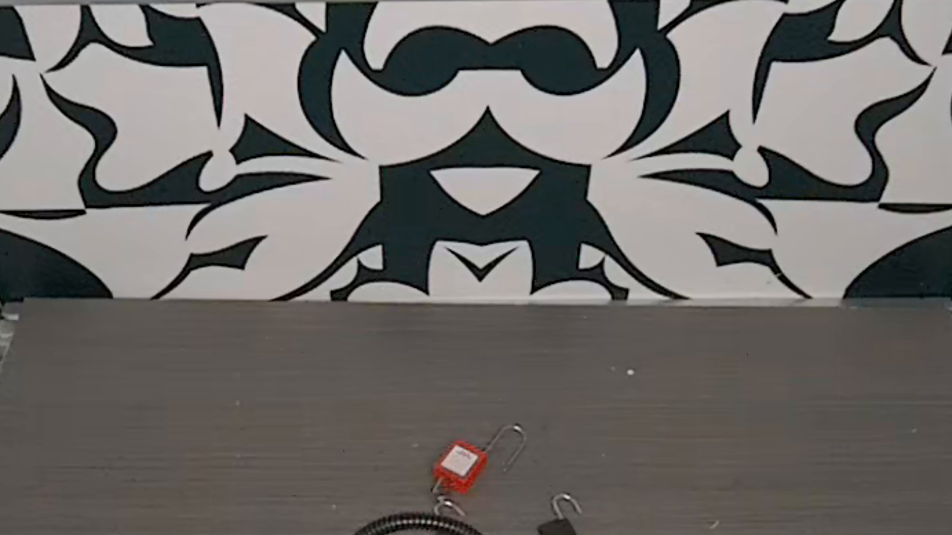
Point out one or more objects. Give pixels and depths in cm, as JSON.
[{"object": "black padlock", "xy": [560, 534], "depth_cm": 104.4}, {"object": "red padlock", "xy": [458, 466], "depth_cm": 107.7}]
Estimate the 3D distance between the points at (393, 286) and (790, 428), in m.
0.487
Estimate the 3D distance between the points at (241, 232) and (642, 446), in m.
0.520
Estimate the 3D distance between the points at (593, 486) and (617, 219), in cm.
33.3
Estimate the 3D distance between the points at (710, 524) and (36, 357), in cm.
79.2
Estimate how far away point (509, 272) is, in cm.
125.8
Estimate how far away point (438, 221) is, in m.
1.188
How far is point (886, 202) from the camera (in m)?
1.182
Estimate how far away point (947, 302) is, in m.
1.286
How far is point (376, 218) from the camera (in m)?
1.193
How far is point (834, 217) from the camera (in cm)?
120.1
